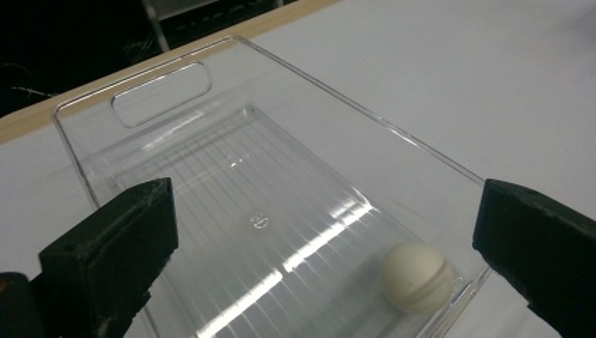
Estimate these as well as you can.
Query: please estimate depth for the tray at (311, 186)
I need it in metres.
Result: It's 0.259 m away.
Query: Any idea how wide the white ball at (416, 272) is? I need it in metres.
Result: roughly 0.039 m
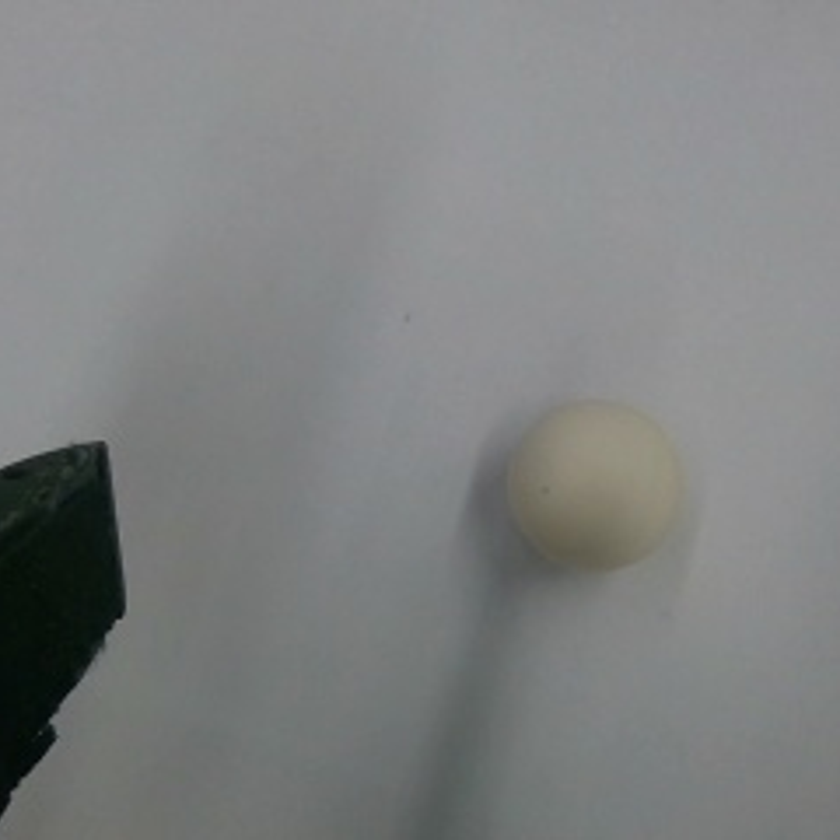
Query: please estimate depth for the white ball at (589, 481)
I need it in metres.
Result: It's 0.166 m away.
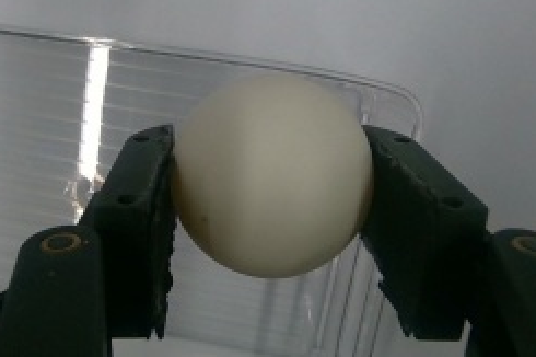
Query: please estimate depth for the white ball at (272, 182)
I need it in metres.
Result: It's 0.075 m away.
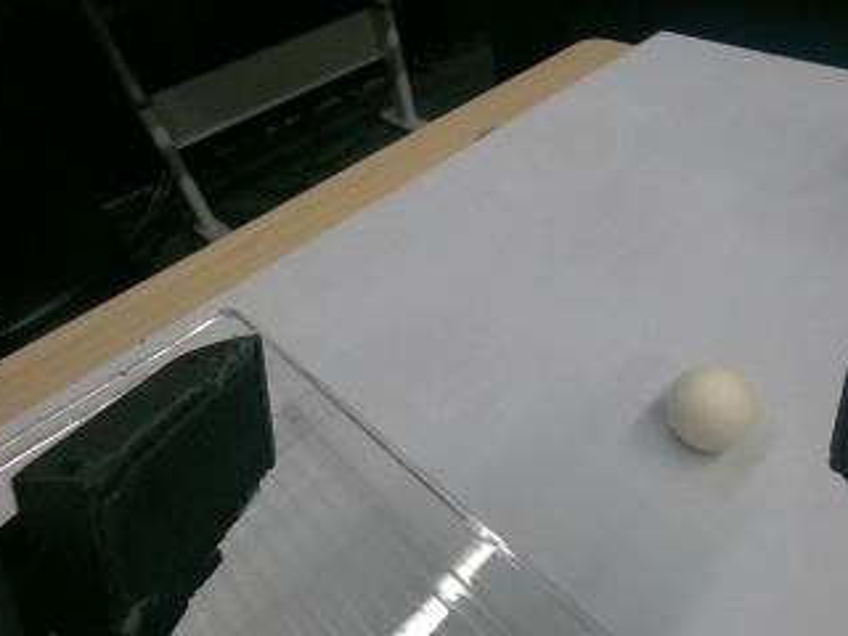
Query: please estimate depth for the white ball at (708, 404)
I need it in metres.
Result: It's 0.259 m away.
